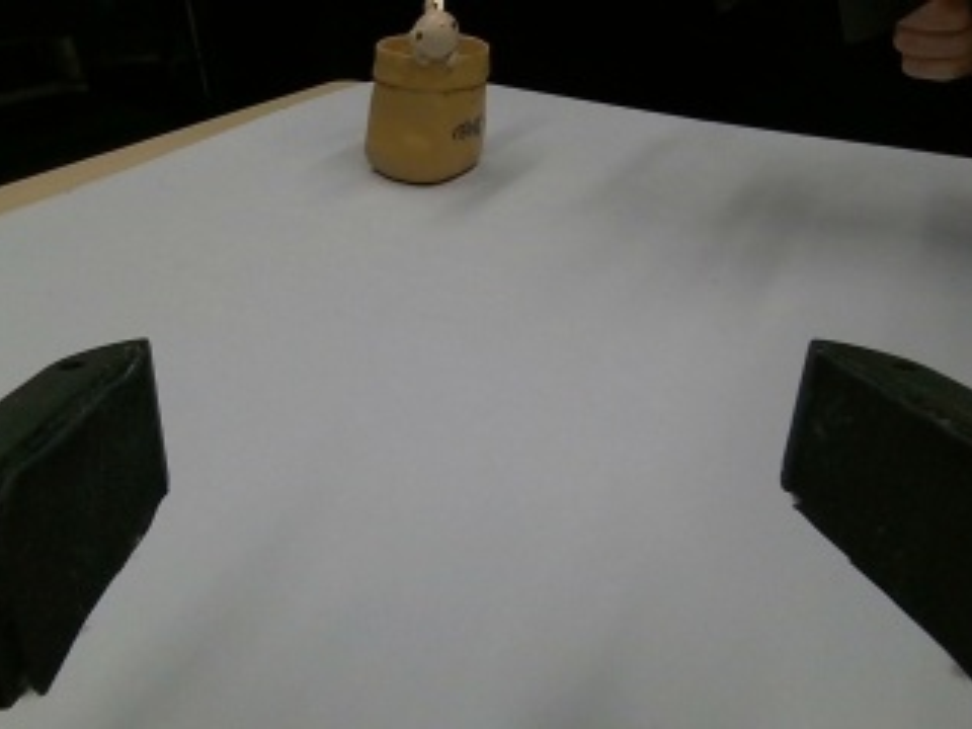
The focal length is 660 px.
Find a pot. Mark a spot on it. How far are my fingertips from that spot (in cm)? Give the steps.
Where the fingertips would meet: pixel (487, 376), depth ≈ 11.2 cm
Pot: pixel (429, 104), depth ≈ 40.6 cm
Forward = object depth - fingertip depth = 40.6 - 11.2 = 29.4 cm
Right of the fingertips ≈ -0.9 cm
Down from the fingertips ≈ -16.3 cm
Total distance = sqrt(forward^2 + right^2 + down^2) = sqrt(29.4^2 + (-0.9)^2 + (-16.3)^2) = 33.6 cm
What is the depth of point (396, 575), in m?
0.194
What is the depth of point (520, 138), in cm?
52.2
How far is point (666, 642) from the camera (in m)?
0.179
